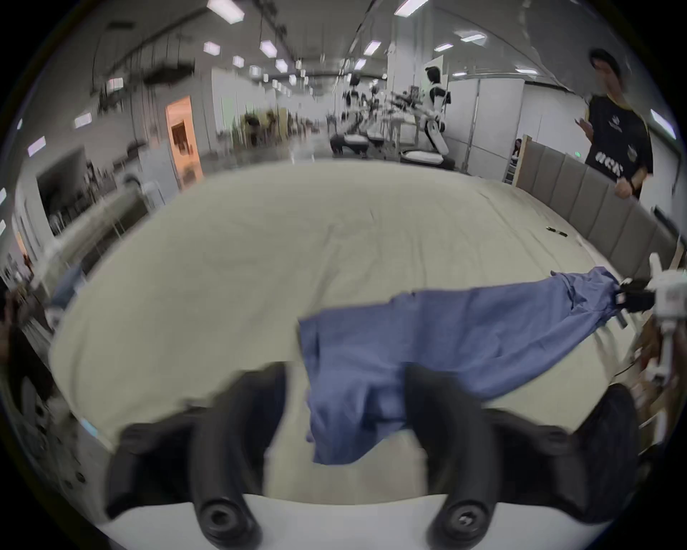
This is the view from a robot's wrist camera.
Quick one: depth of the spot at pixel column 510, row 330?
(1) 360 millimeters (2) 206 millimeters (3) 118 millimeters

(2) 206 millimeters

Quick one: depth of the spot at pixel column 426, row 285?
(1) 133 millimeters (2) 285 millimeters

(2) 285 millimeters

Quick one: depth of the spot at pixel column 194, row 239?
(1) 195 millimeters (2) 97 millimeters (3) 390 millimeters

(3) 390 millimeters

Quick one: depth of the spot at pixel column 285, row 358?
(1) 203 millimeters (2) 443 millimeters

(1) 203 millimeters

Quick one: depth of the spot at pixel column 272, row 275?
(1) 125 millimeters (2) 300 millimeters (3) 466 millimeters (4) 194 millimeters

(2) 300 millimeters

Quick one: depth of the spot at pixel column 259, row 355?
(1) 204 millimeters (2) 107 millimeters (3) 390 millimeters

(1) 204 millimeters

Please tell me the depth of the spot at pixel column 229, row 215 as seen from the camera.
(1) 474 millimeters (2) 236 millimeters

(1) 474 millimeters

What's the as-the-crow-flies distance from the spot at pixel column 426, row 285 to the spot at pixel column 229, row 215?
(1) 905 millimeters (2) 1635 millimeters (3) 501 millimeters (4) 2953 millimeters

(3) 501 millimeters

